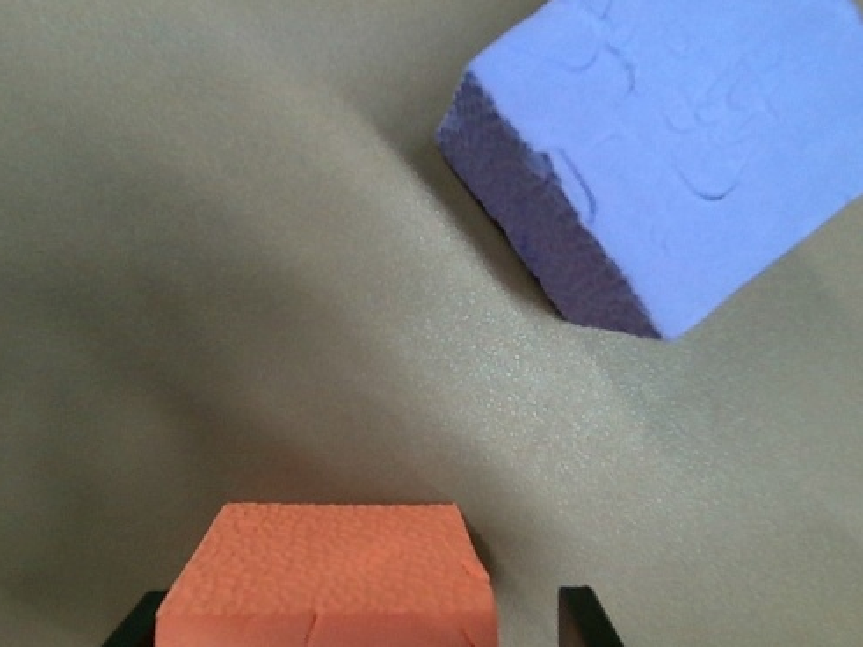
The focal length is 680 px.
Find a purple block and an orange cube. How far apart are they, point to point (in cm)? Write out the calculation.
Purple block: at (700, 101), depth ≈ 11.2 cm
Orange cube: at (329, 632), depth ≈ 11.1 cm
Gap in the image plane ≈ 10.7 cm
Depth gap = 11.2 − 11.1 = 0.1 cm
Total distance = √(gap in the image plane² + depth gap²) = √(10.7² + 0.1²) = 10.7 cm
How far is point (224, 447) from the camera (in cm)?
16.8
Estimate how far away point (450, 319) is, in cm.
16.9
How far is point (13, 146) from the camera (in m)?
0.158
